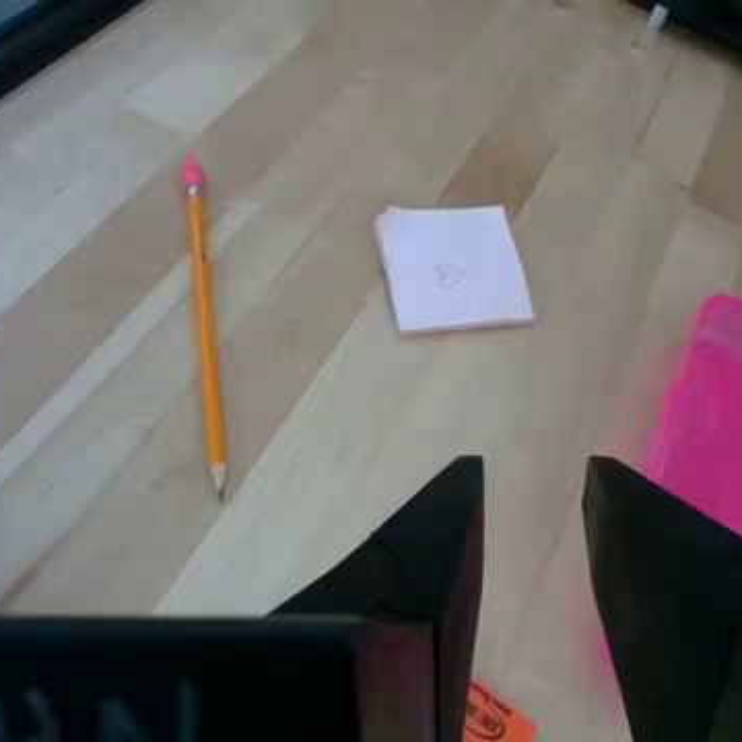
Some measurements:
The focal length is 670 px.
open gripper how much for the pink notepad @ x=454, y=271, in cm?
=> 7.5 centimeters
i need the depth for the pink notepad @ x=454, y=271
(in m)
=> 0.369 meters
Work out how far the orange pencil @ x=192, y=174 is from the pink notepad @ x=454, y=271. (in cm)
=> 15.6 centimeters
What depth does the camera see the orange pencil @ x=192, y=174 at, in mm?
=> 370 millimeters
